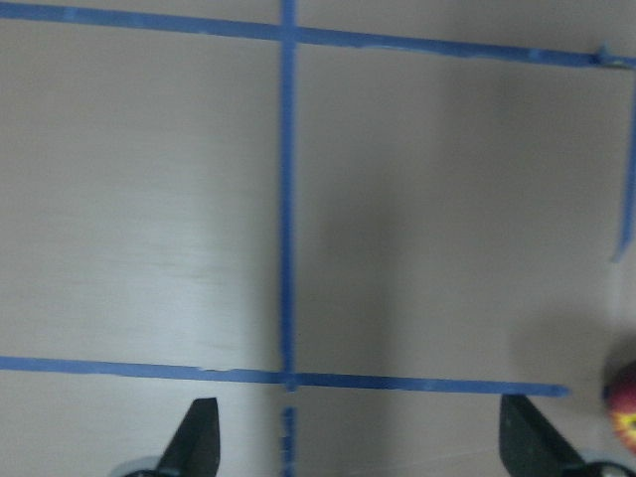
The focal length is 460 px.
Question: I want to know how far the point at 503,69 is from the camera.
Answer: 31.1 centimetres

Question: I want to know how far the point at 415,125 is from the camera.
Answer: 31.6 centimetres

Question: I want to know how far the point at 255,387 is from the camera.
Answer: 34.7 centimetres

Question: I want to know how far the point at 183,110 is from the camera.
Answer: 31.6 centimetres

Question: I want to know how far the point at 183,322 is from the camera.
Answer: 33.9 centimetres

